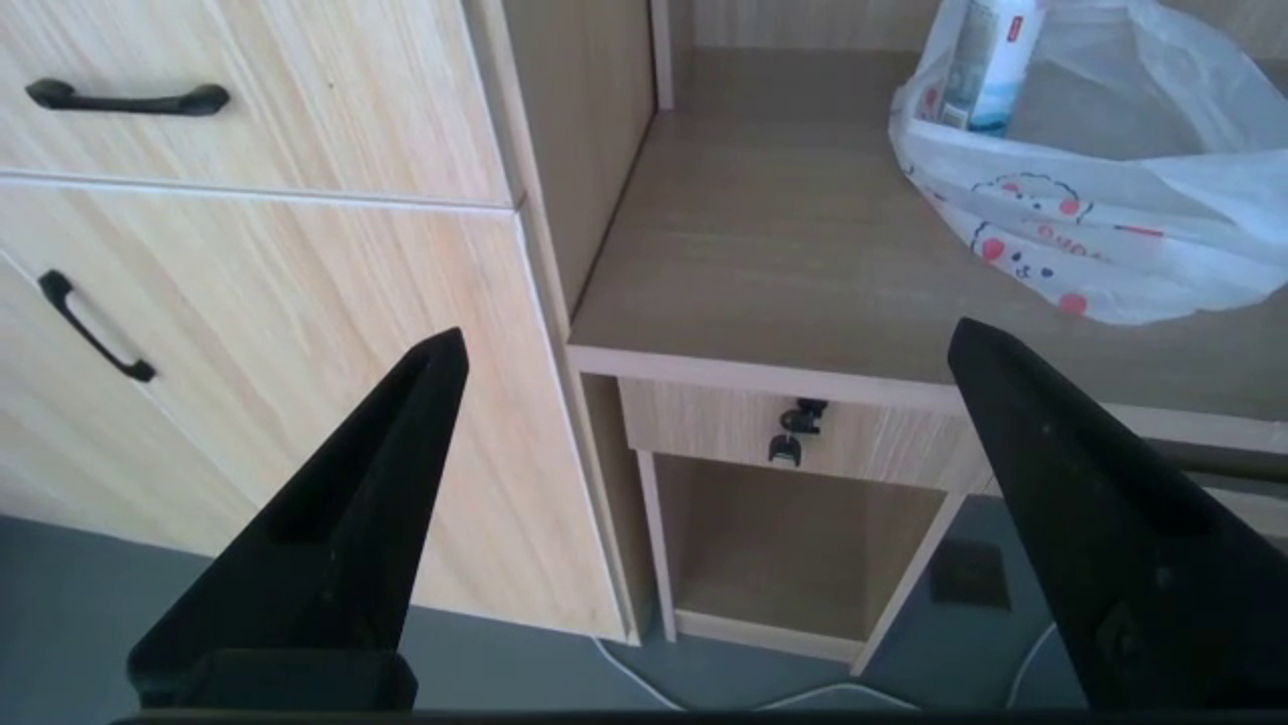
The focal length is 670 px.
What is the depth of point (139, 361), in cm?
59.8
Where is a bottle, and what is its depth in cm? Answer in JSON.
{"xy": [989, 59], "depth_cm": 46.2}
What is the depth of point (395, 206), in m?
0.402
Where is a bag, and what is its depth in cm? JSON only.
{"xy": [1128, 182], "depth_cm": 41.0}
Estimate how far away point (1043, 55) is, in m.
0.571
